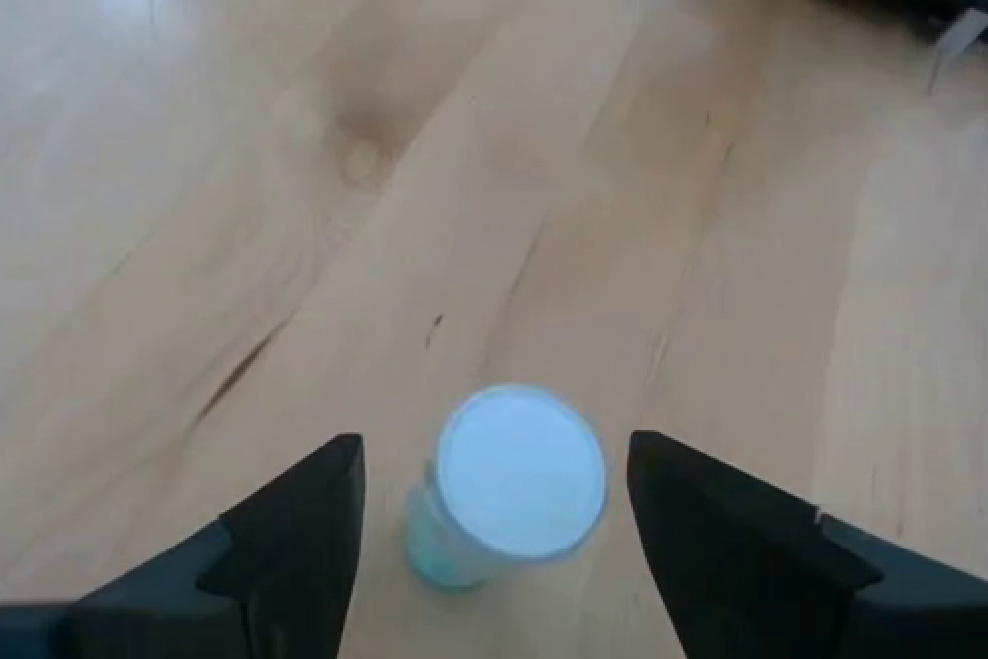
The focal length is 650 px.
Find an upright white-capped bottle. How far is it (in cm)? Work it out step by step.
Location: (514, 484)
Endpoints: (467, 398), (525, 565)
Apparent span = sqrt((525 - 467)^2 + (565 - 398)^2) = 177 px
Actual span: about 2.6 cm
Depth = focal length * actual span / apparent span = 650 * 2.6 / 177 = 9.5 cm
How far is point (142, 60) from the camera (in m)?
0.208
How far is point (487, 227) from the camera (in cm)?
19.7
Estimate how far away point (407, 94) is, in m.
0.218
